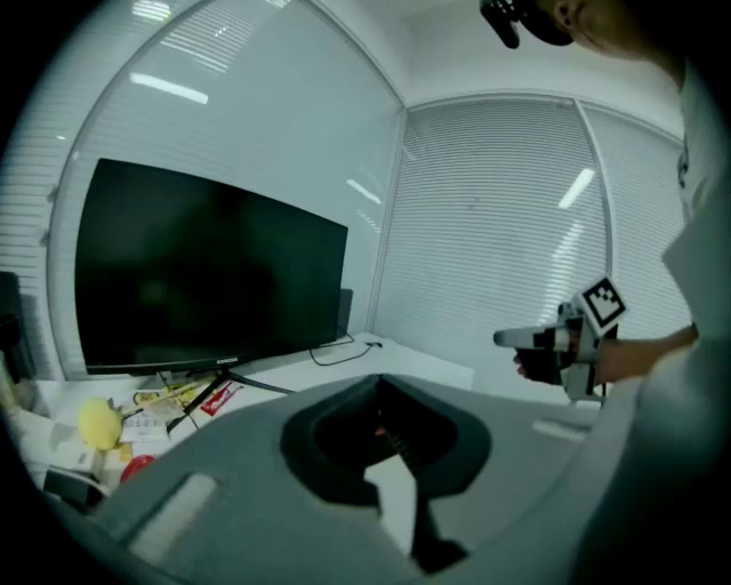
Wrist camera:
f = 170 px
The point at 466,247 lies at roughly 72.3 cm from the camera.
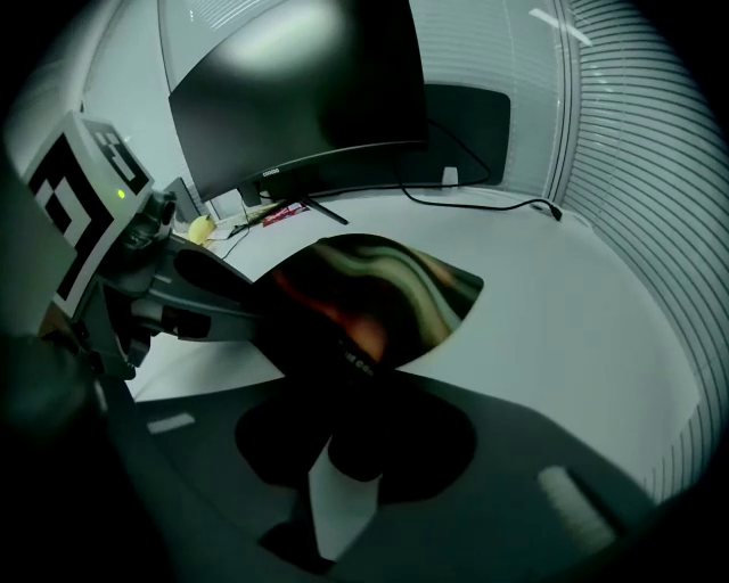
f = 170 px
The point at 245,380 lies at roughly 12.5 cm from the camera.
